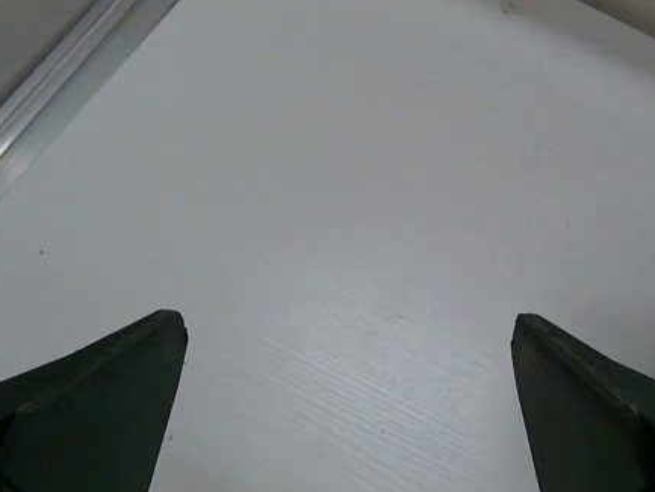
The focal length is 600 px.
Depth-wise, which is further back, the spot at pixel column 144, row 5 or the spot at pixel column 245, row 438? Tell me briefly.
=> That's the spot at pixel column 144, row 5.
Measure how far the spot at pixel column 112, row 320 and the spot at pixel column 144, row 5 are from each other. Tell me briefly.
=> It comes to 30.1 cm.
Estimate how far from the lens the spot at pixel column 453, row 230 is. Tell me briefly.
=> The camera is 47.9 cm from the spot at pixel column 453, row 230.
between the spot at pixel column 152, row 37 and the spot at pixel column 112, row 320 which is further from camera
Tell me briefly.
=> My answer is the spot at pixel column 152, row 37.
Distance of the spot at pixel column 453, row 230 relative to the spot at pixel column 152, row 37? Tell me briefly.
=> roughly 30.8 cm
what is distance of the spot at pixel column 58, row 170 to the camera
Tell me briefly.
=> Roughly 46.8 cm.
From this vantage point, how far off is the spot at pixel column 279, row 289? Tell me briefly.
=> The spot at pixel column 279, row 289 sits about 44.6 cm away.
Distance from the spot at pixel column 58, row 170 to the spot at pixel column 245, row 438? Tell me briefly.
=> I get 25.0 cm.
